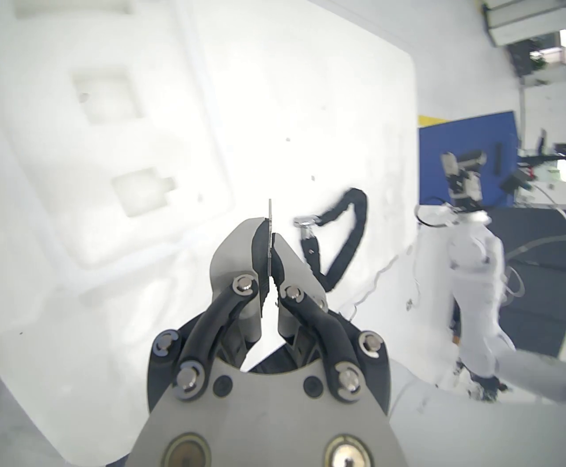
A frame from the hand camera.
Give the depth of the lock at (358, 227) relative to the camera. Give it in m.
0.486 m
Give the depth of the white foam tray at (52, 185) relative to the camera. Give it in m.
0.160 m
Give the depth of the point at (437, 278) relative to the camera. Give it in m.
3.056 m
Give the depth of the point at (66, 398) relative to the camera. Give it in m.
0.203 m
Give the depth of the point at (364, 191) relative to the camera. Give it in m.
0.510 m
